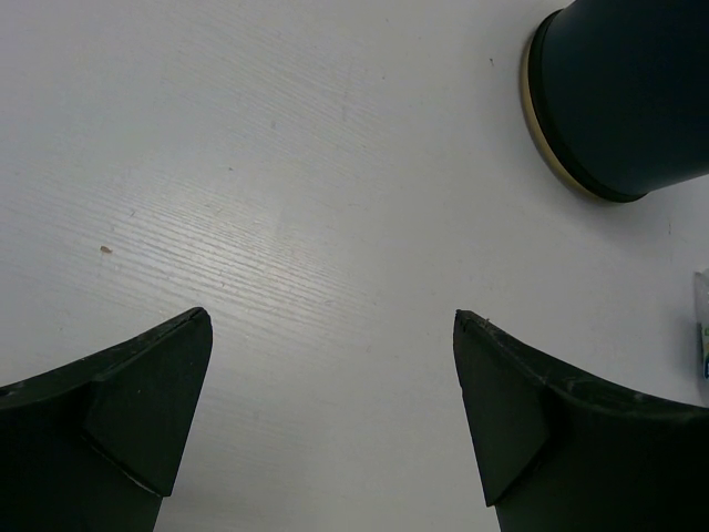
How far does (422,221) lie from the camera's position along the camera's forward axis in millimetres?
382

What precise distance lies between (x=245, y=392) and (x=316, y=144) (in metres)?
0.20

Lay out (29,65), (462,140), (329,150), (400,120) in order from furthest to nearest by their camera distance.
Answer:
(462,140) > (400,120) > (329,150) > (29,65)

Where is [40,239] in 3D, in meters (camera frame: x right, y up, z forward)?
(-0.187, 0.019, 0.263)

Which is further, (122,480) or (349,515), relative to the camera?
(349,515)

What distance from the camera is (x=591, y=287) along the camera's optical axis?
460mm

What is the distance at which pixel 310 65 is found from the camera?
360 mm

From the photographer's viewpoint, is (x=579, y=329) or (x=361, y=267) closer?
(x=361, y=267)

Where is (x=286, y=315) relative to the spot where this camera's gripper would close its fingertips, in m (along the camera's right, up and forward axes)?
(-0.038, -0.016, 0.170)

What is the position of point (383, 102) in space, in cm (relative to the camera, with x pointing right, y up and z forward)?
(3.3, 14.9, 38.5)

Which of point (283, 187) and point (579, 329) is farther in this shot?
point (579, 329)

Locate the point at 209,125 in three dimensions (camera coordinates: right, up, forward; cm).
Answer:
(-10.0, 10.6, 31.8)

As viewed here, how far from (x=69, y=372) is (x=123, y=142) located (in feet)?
0.81

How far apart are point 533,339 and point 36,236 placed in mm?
408

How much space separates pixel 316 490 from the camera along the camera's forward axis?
30.8cm

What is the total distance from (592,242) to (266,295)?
1.198ft

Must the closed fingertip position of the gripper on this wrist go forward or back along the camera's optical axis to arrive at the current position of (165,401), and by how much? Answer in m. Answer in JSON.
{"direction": "back", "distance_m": 0.037}

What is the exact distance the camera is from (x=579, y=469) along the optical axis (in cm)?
6.8

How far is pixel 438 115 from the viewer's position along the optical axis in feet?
1.34

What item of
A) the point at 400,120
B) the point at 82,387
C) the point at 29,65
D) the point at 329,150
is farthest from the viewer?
the point at 400,120

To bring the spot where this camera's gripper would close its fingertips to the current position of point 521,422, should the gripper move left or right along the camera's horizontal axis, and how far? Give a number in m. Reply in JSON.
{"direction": "right", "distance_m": 0.042}

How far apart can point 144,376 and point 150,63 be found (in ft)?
0.93

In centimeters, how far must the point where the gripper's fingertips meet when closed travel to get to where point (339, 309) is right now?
18.8

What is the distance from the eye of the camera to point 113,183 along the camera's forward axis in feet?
0.94

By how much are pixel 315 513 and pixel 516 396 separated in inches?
10.40

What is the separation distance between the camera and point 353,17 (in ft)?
1.27

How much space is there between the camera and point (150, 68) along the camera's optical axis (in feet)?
1.00
